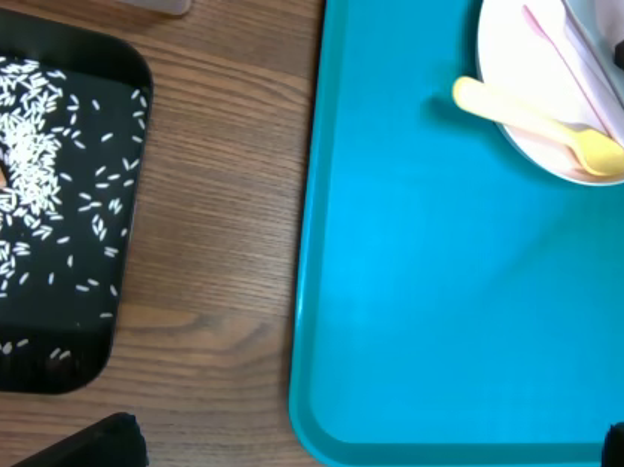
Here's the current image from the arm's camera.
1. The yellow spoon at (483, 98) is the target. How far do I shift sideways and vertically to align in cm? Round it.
right 7 and up 3
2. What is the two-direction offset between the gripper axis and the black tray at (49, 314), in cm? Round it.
left 18 and down 7
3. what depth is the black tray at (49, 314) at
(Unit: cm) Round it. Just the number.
27
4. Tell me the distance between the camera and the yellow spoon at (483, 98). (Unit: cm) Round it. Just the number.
31
